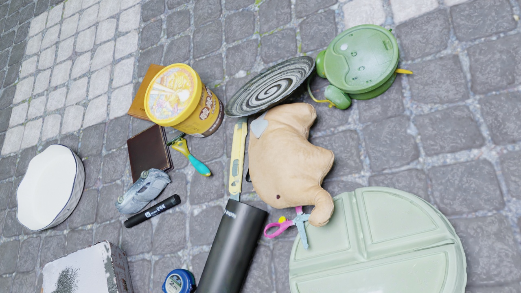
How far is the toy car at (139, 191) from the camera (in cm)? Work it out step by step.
Edge pixels: (162, 170), (122, 213)
True span parallel to the image plane ≈ 11.5 cm
Apparent span = sqrt((162 - 122)^2 + (213 - 170)^2) = 59 px
Focal length ≈ 370 px
Distance = focal length * true span / apparent span = 370 * 11.5 / 59 = 72.1 cm
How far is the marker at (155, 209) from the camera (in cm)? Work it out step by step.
Edge pixels: (124, 225), (180, 197)
True span parallel to the image plane ≈ 12.2 cm
Apparent span = sqrt((180 - 124)^2 + (225 - 197)^2) = 63 px
Distance = focal length * true span / apparent span = 370 * 12.2 / 63 = 71.7 cm
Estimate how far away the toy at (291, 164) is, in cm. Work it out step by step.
Edge pixels: (311, 104), (311, 224)
True span parallel to the image plane ≈ 18.6 cm
Apparent span = 224 - 104 = 120 px
Distance = focal length * true span / apparent span = 370 * 18.6 / 120 = 57.4 cm
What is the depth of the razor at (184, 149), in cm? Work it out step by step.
Edge pixels: (178, 135), (206, 176)
True span parallel to the image plane ≈ 9.6 cm
Apparent span = sqrt((206 - 178)^2 + (176 - 135)^2) = 50 px
Distance = focal length * true span / apparent span = 370 * 9.6 / 50 = 71.0 cm
